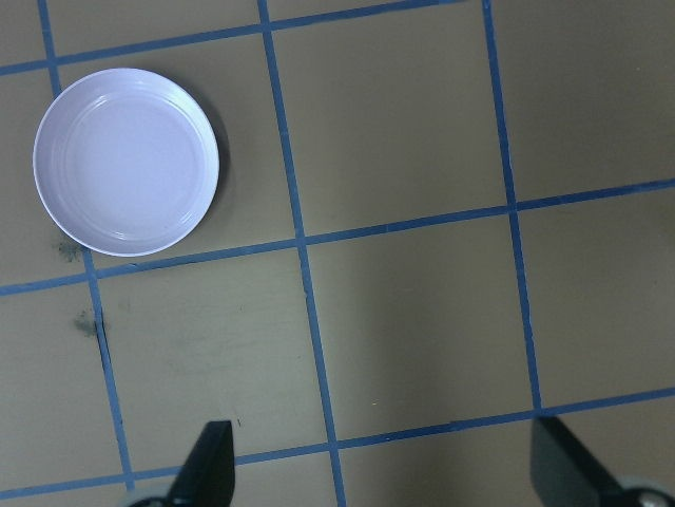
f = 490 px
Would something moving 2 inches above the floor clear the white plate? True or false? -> True
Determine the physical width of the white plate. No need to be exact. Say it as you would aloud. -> Eight inches
